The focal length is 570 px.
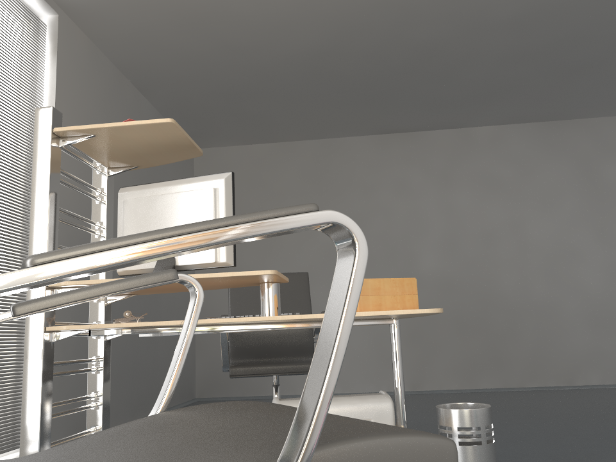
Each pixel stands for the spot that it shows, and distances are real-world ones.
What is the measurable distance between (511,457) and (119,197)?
2.33 metres

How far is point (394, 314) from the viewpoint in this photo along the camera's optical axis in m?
1.90

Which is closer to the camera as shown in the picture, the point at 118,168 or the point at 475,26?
the point at 118,168

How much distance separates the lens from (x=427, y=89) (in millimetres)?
5571

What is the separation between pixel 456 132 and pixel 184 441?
21.0 feet

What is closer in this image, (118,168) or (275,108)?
(118,168)

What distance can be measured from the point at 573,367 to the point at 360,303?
5045mm

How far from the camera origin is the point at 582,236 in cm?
631

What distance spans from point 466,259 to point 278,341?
3.73 meters

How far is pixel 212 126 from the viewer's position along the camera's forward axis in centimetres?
628

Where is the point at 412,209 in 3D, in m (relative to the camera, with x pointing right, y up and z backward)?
(1.21, 0.24, -6.57)

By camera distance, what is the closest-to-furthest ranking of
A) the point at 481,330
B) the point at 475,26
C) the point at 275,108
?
the point at 475,26, the point at 275,108, the point at 481,330

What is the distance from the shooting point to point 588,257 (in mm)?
6262

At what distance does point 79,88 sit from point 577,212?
5.23 m

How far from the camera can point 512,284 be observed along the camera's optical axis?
629 cm

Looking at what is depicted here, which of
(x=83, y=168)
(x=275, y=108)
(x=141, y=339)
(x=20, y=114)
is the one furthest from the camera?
(x=275, y=108)

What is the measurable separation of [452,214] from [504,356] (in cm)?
166

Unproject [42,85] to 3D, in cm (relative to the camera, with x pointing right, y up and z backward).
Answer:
(-178, 97, -381)

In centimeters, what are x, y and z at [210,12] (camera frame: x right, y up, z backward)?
(-70, 158, -411)

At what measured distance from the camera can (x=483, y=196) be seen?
6.51m

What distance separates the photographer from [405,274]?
6.44 m

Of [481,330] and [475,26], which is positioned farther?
[481,330]

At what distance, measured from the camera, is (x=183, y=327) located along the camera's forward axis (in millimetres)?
1051
